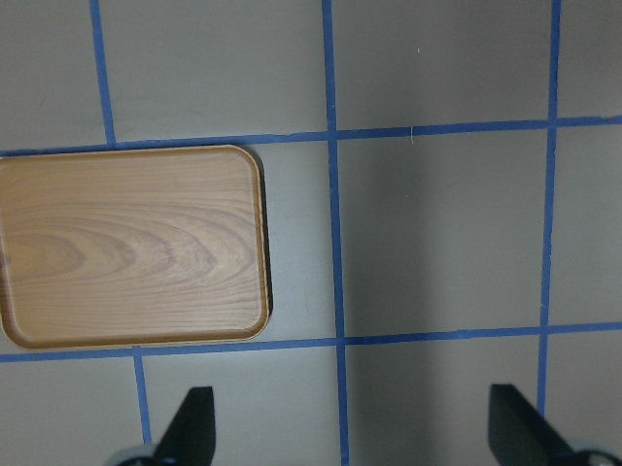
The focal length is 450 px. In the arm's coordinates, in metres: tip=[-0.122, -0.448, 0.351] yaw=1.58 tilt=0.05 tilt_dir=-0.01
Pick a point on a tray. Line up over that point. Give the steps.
Tray: at (130, 247)
Where the gripper would land: (324, 235)
Gap right in the image ≈ -0.221 m
Gap up in the image ≈ -0.011 m
Image right, in the arm's axes = (cos(yaw), sin(yaw)) = (cos(1.58), sin(1.58)) = (-0.009, 1.000)
Image up, in the arm's axes = (-sin(yaw), cos(yaw)) = (-1.000, -0.009)
Move = gap right × image right + gap up × image up = -0.221 × (-0.009, 1.000) + (-0.011) × (-1.000, -0.009) = (0.013, -0.221) m
Goal = tip + move = (-0.122, -0.448) + (0.013, -0.221) = (-0.109, -0.669) m
Length of the move = √(0.013² + (-0.221)²) = 0.221 m
Lined up before moving (within 0.02 m)? 0.221 ≥ 0.02, so no
